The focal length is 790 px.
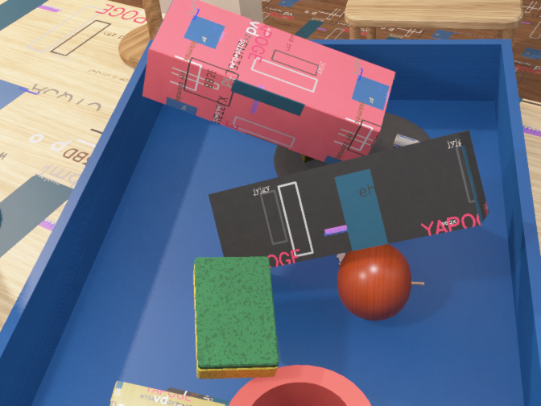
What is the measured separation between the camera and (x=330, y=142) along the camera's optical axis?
710 mm

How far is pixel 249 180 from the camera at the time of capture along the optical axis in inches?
32.32

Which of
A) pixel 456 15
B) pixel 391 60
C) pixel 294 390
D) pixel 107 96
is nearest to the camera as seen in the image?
pixel 294 390

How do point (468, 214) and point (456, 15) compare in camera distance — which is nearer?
point (468, 214)

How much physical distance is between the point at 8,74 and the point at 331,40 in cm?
44.0

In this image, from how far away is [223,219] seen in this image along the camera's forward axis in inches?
25.65

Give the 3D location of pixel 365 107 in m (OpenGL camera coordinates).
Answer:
(0.082, 0.083, -0.691)

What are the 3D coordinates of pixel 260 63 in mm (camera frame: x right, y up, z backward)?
(-9, 122, -691)

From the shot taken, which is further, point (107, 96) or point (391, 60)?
point (107, 96)

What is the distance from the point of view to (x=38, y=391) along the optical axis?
0.639 m

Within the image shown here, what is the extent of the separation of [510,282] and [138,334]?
0.323m

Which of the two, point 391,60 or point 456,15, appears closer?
point 391,60

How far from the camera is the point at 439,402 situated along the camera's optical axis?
604 millimetres

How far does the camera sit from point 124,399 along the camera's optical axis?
47.3 centimetres

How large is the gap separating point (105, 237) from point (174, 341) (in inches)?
6.15

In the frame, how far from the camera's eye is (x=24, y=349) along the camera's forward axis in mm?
614

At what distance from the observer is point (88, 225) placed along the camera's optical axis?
73.0 cm

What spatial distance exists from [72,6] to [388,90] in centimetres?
63.8

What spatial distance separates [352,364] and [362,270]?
7.6 cm

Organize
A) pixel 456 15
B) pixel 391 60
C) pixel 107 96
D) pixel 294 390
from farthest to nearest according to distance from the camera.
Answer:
pixel 456 15 > pixel 107 96 > pixel 391 60 > pixel 294 390

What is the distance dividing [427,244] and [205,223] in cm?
21.3

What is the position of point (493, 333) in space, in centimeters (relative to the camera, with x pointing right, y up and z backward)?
(18.1, -10.5, -64.9)

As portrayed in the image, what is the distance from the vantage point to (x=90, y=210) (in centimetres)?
73.5
